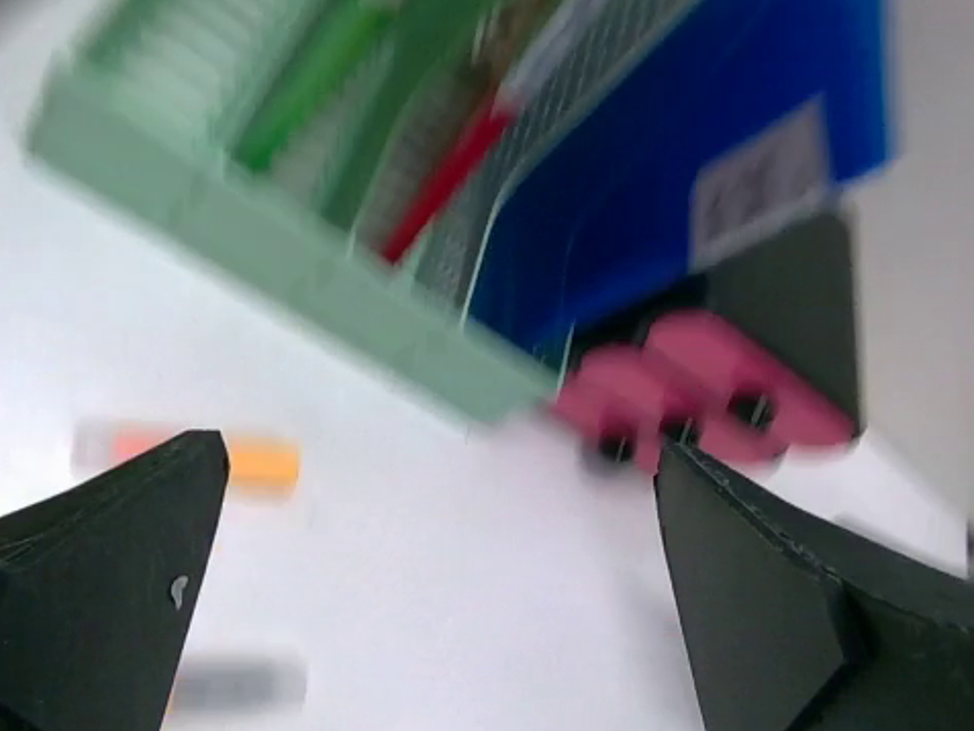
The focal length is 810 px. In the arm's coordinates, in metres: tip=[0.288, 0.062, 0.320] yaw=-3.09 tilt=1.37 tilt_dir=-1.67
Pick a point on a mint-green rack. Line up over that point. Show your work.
Mint-green rack: at (143, 115)
Going straight down, the gripper lands at: (56, 615)
Offset right in the image ≈ -0.028 m (measured parallel to the ground, though from here the point appears right of the landing spot)
Offset up in the image ≈ 0.218 m
Image right, in the arm's axes = (cos(yaw), sin(yaw)) = (cos(-3.09), sin(-3.09)) = (-0.999, -0.052)
Image up, in the arm's axes = (-sin(yaw), cos(yaw)) = (0.052, -0.999)
Move = offset right × image right + offset up × image up = -0.028 × (-0.999, -0.052) + 0.218 × (0.052, -0.999) = (0.039, -0.216) m
New position = tip + move = (0.288, 0.062) + (0.039, -0.216) = (0.327, -0.154) m
Length of the move = √(0.039² + (-0.216)²) = 0.219 m
Lined up before moving (within 0.02 m)? 0.219 ≥ 0.02, so no
